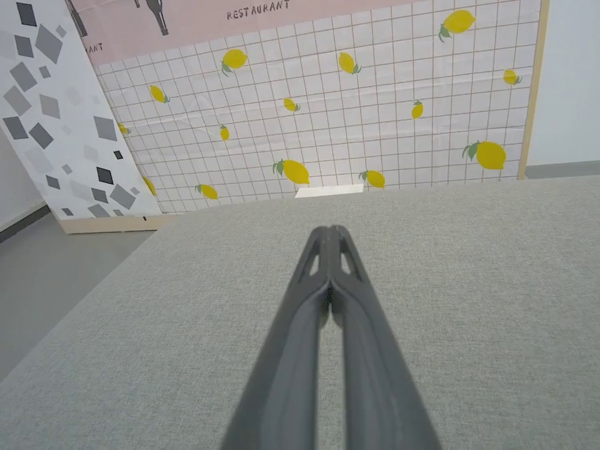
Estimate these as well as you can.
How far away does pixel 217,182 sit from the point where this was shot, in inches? 44.5 in
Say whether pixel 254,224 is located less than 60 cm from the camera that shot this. yes
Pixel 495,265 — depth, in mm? 276 mm
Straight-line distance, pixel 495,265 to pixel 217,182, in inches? 39.4 in
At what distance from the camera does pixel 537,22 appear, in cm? 67.1 cm
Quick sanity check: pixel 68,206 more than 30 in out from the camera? yes
